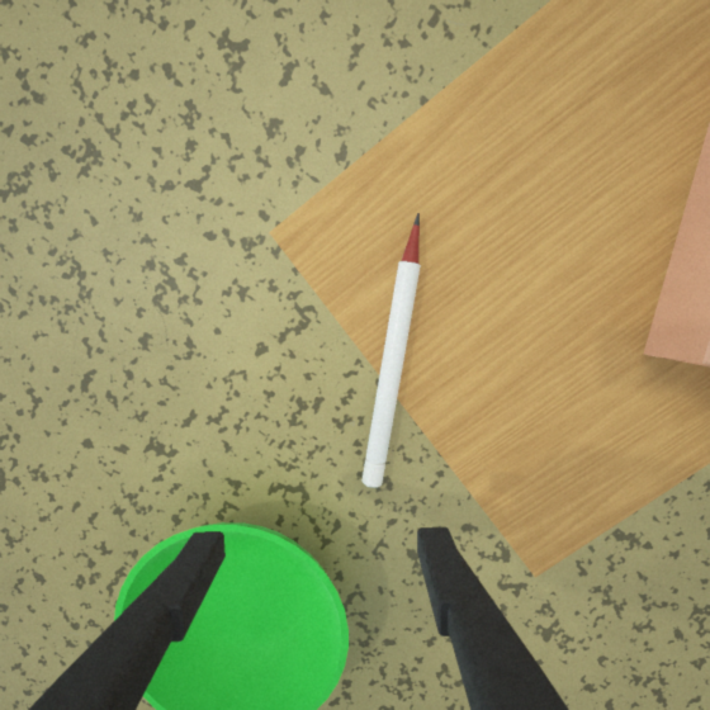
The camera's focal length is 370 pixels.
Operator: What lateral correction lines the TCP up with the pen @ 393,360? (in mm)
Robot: right: 28 mm
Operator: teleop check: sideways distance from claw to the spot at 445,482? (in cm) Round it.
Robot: right: 5 cm
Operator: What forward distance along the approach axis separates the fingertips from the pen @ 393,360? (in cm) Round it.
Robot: about 5 cm
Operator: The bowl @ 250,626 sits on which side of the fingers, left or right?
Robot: left
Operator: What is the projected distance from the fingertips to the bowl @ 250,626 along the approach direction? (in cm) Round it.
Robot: about 6 cm
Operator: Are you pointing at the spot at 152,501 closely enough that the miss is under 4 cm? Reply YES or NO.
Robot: NO
